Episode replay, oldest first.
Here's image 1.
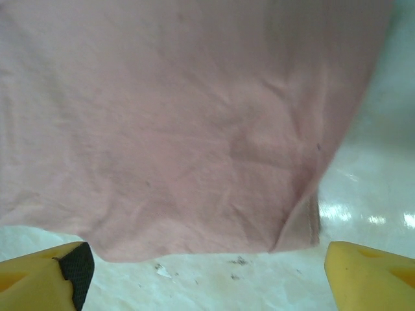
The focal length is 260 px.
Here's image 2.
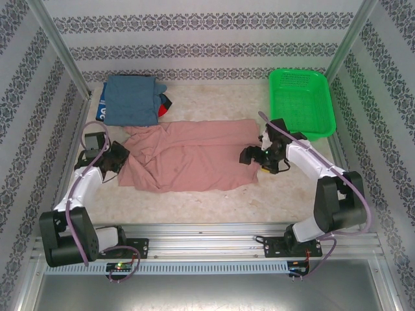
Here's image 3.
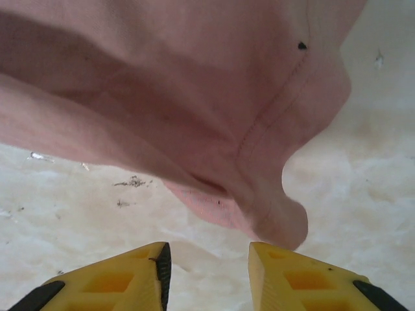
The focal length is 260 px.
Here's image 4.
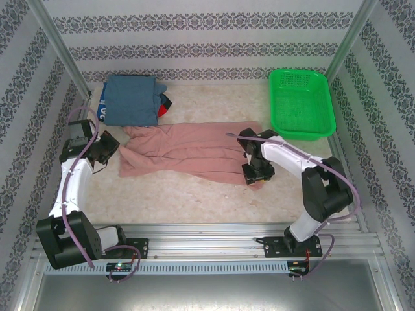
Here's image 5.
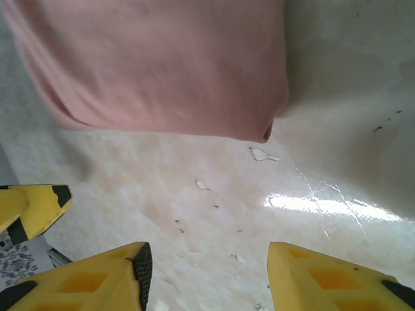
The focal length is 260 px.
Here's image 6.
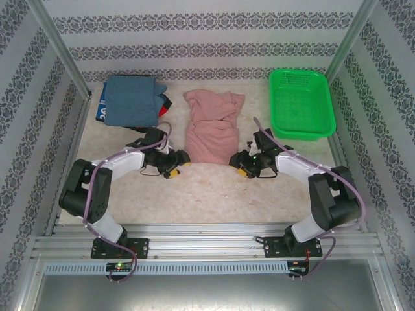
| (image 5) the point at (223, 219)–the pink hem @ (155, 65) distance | 99 mm. |
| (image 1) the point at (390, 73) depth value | 111 mm. |
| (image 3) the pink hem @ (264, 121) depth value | 115 mm. |
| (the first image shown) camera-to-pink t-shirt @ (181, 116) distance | 163 mm. |
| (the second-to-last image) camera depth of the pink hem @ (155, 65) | 120 mm. |
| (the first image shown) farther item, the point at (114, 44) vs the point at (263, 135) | The point at (114, 44). |
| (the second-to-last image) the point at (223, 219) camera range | 162 mm. |
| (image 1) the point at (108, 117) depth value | 191 mm. |
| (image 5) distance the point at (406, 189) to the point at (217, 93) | 79 mm. |
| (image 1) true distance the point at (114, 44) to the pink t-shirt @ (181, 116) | 67 mm. |
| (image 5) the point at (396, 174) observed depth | 91 mm. |
